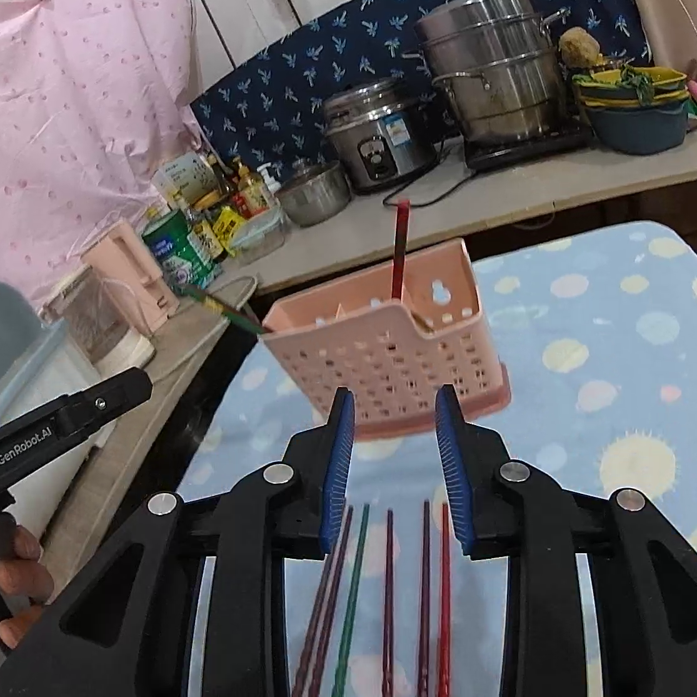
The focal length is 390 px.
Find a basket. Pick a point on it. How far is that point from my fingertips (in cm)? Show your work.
Where the fingertips would meet: at (397, 411), depth ≈ 12.9 cm
Basket: at (340, 331), depth ≈ 29.5 cm
Ahead = object depth − fingertip depth = 29.5 − 12.9 = 16.6 cm
Right of the fingertips ≈ -4.2 cm
Down from the fingertips ≈ -1.6 cm
Total distance = √(ahead² + right² + down²) = √(16.6² + (-4.2)² + (-1.6)²) = 17.2 cm
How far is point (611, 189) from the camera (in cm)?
52.8
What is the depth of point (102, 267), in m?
0.62
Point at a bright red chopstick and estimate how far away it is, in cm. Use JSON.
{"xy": [445, 562], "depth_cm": 23.8}
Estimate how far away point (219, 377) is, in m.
0.74
